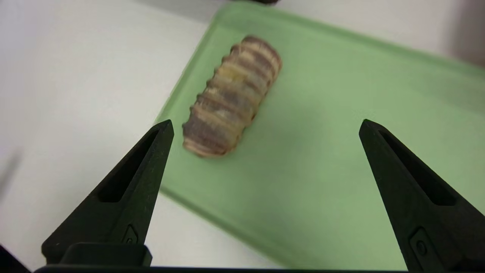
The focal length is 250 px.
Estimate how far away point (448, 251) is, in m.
0.063
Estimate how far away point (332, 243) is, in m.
0.250
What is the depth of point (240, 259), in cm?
26.4
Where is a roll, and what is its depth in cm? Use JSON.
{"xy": [232, 94], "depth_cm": 26.5}
